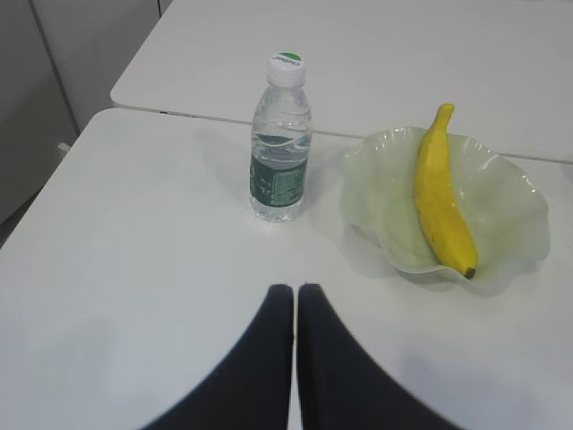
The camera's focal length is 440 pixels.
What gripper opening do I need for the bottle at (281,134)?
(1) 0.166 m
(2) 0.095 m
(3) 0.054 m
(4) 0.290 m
3
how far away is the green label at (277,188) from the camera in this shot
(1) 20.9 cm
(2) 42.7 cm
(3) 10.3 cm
2
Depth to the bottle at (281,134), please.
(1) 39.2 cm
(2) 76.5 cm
1
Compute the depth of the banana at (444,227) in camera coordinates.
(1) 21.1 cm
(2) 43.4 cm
2
